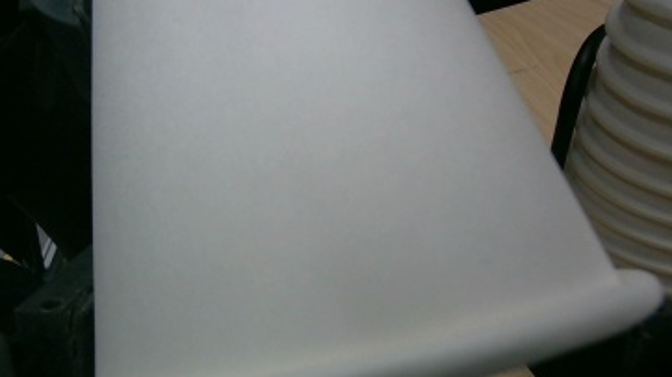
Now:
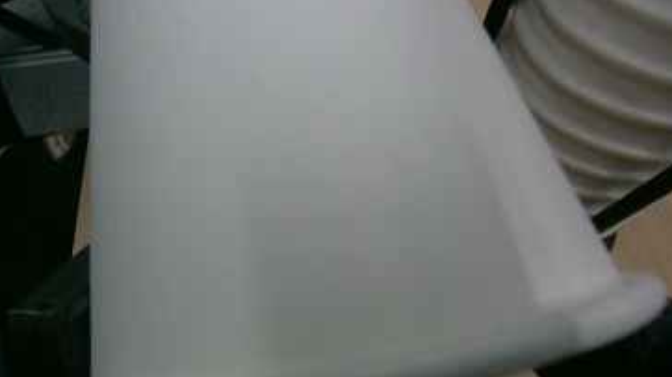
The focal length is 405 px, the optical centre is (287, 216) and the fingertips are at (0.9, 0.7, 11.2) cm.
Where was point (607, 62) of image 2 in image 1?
out of view
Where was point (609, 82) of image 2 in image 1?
out of view
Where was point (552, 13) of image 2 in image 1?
[630, 98]
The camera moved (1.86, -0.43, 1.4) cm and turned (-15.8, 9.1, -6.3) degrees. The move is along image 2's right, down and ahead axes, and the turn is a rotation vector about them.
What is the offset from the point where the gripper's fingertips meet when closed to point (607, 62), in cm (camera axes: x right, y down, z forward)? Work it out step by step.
Match in image 1: out of view, so can't triangulate
Depth by eye ≈ 10.9 cm
Right of the camera = (x - centre x) · depth / focal length = (607 - 287) · 10.9 / 405 = 8.6 cm
Down from the camera = (y - centre y) · depth / focal length = (62 - 216) · 10.9 / 405 = -4.1 cm
From the fingertips = (right, down, depth) - fingertips = (8.6, -4.1, 10.9) - (0.9, 0.7, 11.2) = (7.7, -4.8, -0.3) cm
Between the fingers? no
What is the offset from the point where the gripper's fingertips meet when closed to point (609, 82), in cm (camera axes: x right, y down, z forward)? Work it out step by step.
Match in image 1: out of view, so can't triangulate
Depth by eye ≈ 11.2 cm
Right of the camera = (x - centre x) · depth / focal length = (609 - 287) · 11.2 / 405 = 8.9 cm
Down from the camera = (y - centre y) · depth / focal length = (82 - 216) · 11.2 / 405 = -3.7 cm
From the fingertips = (right, down, depth) - fingertips = (8.9, -3.7, 11.2) - (0.9, 0.7, 11.2) = (8.0, -4.4, 0.0) cm
Between the fingers? no
